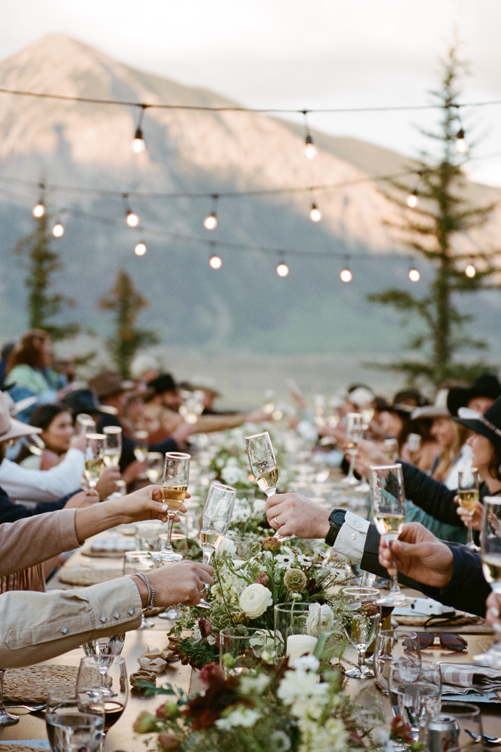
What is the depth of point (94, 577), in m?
2.79
